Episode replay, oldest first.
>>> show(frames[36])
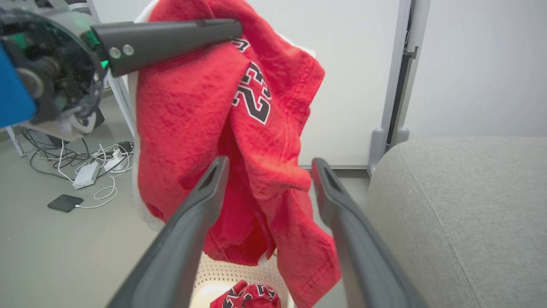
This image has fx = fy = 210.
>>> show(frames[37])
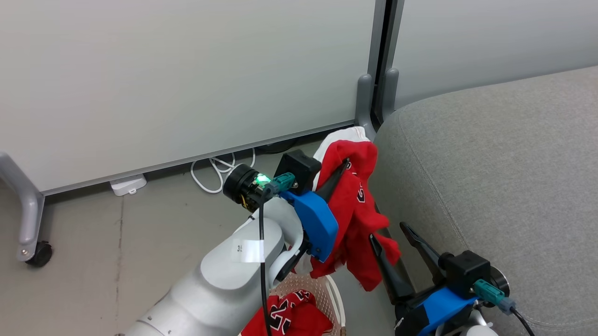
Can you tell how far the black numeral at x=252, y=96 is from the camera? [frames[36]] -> I'd estimate 4.9 inches.
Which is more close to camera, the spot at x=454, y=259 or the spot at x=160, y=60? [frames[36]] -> The spot at x=160, y=60 is the nearer one.
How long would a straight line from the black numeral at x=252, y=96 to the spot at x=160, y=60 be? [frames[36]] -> Around 2.1 inches, point to point.
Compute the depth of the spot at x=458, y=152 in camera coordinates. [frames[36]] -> Estimated at 14.7 inches.
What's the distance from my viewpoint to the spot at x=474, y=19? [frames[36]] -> It's 20.6 inches away.
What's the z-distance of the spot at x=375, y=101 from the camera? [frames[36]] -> I'd say 27.1 inches.
